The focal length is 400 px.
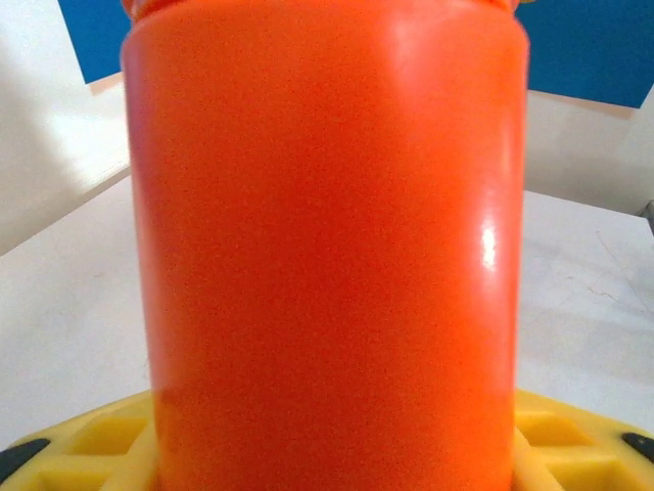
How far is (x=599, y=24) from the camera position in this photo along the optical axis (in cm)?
50.7

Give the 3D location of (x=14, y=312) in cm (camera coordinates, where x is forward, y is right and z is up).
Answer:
(38.1, -30.0, -6.5)

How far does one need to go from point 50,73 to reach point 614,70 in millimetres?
704

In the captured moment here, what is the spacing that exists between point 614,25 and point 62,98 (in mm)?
689

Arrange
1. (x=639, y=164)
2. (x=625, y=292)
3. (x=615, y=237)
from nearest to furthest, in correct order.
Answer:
1. (x=625, y=292)
2. (x=615, y=237)
3. (x=639, y=164)

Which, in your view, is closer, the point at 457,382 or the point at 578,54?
the point at 457,382

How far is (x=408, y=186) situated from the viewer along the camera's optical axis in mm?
47

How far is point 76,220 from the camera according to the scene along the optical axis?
49.3cm

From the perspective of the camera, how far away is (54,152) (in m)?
0.49

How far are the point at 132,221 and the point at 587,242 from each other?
0.57 metres

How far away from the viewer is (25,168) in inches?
18.08

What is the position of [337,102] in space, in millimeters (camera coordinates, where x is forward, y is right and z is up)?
(45, 1, 16)

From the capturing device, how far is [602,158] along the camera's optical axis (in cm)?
59.1

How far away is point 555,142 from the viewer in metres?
0.60

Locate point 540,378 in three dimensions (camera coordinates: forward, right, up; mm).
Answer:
(352, 188, -118)

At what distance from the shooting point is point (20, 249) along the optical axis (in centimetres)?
44.9

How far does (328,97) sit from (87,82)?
0.58m

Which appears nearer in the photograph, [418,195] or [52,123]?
[418,195]

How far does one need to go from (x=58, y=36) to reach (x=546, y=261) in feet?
2.05

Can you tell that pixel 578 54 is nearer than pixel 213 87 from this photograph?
No

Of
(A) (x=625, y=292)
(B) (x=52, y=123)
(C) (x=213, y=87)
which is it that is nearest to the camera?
(C) (x=213, y=87)

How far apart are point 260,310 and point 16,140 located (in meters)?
0.53

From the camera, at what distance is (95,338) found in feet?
1.19
